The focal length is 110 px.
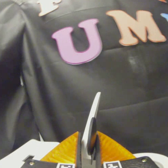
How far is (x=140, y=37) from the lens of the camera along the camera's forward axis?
1.866 ft

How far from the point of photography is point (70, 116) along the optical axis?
638mm

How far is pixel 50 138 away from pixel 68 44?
670mm

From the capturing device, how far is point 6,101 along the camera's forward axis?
1.430 feet

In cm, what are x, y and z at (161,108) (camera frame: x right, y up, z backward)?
(46.3, -16.1, -53.2)

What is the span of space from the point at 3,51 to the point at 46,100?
0.422 m

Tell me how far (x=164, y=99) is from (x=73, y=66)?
1.949ft

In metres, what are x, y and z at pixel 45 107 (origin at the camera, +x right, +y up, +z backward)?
(-0.225, -0.154, -0.613)

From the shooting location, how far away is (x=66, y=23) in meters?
0.666

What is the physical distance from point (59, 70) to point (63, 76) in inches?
2.08

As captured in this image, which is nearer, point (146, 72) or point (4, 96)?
point (4, 96)

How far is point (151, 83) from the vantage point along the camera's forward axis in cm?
55.8

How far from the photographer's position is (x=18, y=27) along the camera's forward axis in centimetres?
62.5

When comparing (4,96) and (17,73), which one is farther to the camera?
(17,73)

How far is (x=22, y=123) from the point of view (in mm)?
458

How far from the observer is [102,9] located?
616 mm

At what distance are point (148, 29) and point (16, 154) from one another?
3.323 ft

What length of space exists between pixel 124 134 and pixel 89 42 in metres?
0.665

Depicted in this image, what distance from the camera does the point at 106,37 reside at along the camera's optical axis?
61.2cm

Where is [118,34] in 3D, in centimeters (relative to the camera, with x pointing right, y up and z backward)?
(20.9, 35.3, -59.6)
